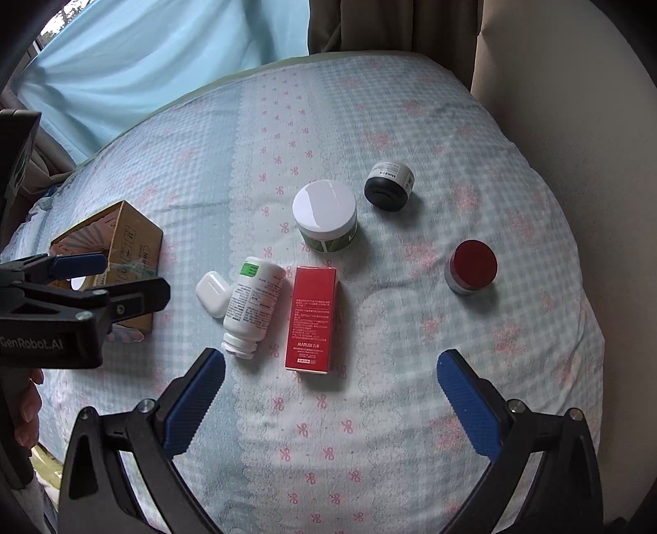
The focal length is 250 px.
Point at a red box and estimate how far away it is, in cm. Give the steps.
Pixel: (313, 318)
Endpoints: (306, 372), (316, 266)
Size in the image = √((316 - 306)² + (372 - 266)²) = 106 px
Physical size ≈ 10.2 cm
Depth = focal length · physical size / size in the image = 250 · 10.2 / 106 = 24.1 cm
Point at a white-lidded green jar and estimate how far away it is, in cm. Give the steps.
Pixel: (325, 215)
Endpoints: (299, 228), (355, 201)
Size in the image = √((355 - 299)² + (228 - 201)²) = 62 px
Physical size ≈ 6.4 cm
Depth = focal length · physical size / size in the image = 250 · 6.4 / 62 = 25.8 cm
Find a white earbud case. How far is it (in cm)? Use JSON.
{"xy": [214, 293], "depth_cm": 28.2}
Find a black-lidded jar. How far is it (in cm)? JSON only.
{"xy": [389, 186], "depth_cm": 25.8}
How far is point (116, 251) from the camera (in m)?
0.233
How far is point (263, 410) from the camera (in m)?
0.244
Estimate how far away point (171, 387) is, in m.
0.075
